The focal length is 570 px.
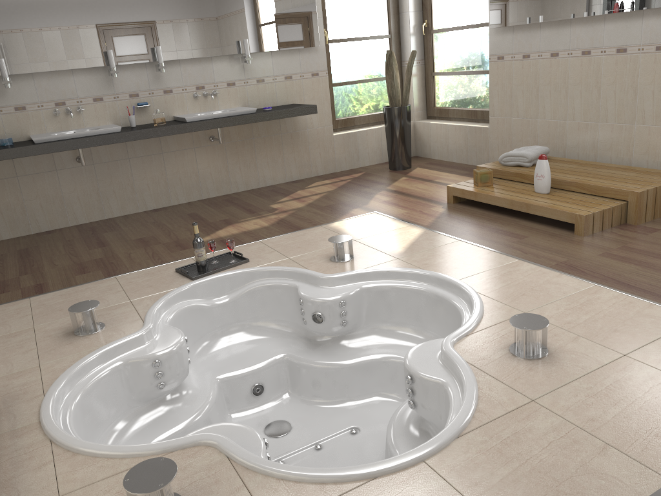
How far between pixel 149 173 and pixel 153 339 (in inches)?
110

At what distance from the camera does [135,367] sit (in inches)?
106

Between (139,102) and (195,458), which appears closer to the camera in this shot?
(195,458)

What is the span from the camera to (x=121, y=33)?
4.81 meters

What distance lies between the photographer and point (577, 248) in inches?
132

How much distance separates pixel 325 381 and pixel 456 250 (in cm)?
114

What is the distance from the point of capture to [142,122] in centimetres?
514

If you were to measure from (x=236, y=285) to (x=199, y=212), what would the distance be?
177cm

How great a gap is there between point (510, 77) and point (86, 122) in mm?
3771

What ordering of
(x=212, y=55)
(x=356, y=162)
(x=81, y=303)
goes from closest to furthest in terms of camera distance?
(x=81, y=303), (x=212, y=55), (x=356, y=162)

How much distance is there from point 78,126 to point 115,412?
122 inches

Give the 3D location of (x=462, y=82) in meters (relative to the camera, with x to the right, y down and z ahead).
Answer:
(1.39, -1.74, 6.03)

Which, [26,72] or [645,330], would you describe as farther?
[26,72]

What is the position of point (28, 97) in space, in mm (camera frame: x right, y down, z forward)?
(-2461, -1224, 4669)

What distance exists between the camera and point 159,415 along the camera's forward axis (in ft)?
9.15

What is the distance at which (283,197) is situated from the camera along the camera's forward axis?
5.31m

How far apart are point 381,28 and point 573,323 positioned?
474 cm

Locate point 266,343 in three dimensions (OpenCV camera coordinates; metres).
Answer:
(-0.39, 0.58, 3.44)

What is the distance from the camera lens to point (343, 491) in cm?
167

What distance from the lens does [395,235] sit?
12.9ft

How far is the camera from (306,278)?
336 centimetres

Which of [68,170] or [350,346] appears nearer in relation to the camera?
[350,346]

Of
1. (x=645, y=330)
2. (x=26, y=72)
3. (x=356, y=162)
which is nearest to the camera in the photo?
(x=645, y=330)
